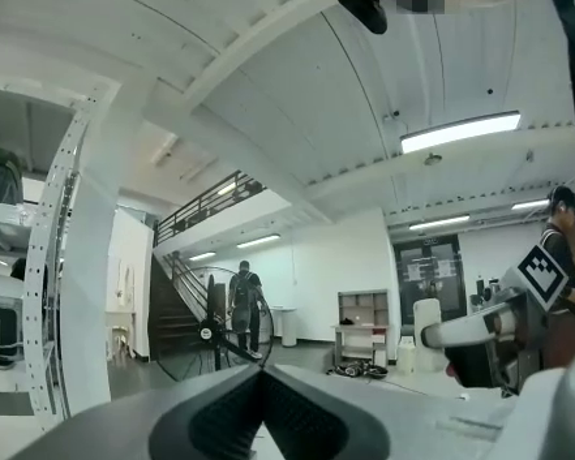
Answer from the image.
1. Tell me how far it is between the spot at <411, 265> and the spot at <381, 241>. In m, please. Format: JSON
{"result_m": 2.511}
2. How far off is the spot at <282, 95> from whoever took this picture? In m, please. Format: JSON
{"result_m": 1.581}
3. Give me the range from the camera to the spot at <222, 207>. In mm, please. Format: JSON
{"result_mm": 4205}
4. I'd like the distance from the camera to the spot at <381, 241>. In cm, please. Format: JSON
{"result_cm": 341.7}
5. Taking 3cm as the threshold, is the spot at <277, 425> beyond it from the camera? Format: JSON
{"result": true}
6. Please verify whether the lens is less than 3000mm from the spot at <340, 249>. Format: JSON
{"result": false}
